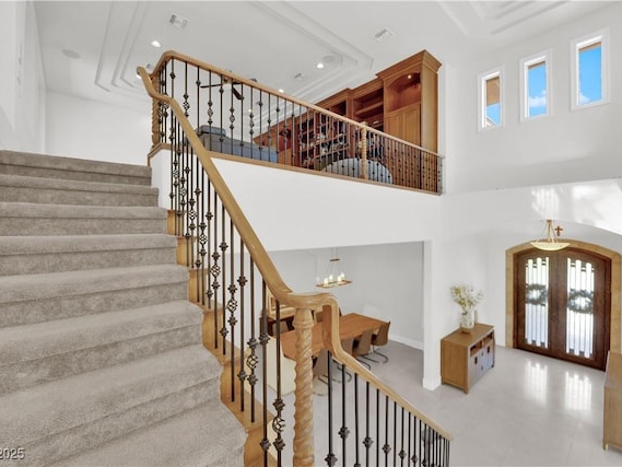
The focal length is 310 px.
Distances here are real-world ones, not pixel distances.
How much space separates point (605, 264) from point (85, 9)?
968cm

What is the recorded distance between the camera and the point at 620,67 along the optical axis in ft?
14.6

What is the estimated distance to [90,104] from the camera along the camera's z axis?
24.1 ft

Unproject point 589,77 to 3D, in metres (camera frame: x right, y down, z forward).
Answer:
(4.36, -2.44, 4.77)

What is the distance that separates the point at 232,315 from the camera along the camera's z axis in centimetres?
166

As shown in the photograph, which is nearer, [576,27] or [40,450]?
[40,450]

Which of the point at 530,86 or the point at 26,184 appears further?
the point at 530,86

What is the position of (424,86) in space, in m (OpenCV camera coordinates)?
(2.19, -2.82, 5.89)

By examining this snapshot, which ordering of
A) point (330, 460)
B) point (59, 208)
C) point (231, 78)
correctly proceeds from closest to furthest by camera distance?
point (330, 460), point (59, 208), point (231, 78)

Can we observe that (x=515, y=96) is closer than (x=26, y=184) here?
No

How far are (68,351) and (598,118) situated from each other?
672cm

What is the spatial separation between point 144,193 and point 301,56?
15.9 feet

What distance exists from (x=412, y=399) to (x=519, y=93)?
5.59 meters

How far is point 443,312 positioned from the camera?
5.55 m

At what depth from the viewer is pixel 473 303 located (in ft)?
19.0

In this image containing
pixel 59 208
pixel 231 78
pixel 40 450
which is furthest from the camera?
pixel 231 78

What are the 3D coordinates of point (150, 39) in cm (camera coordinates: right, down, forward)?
(-276, -333, 529)

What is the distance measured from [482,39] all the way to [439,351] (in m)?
5.57

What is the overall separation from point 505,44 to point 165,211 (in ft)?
20.8

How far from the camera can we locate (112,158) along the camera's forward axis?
759 cm

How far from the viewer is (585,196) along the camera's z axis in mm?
3889

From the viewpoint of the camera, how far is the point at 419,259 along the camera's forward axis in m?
7.32

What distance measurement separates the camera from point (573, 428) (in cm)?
430
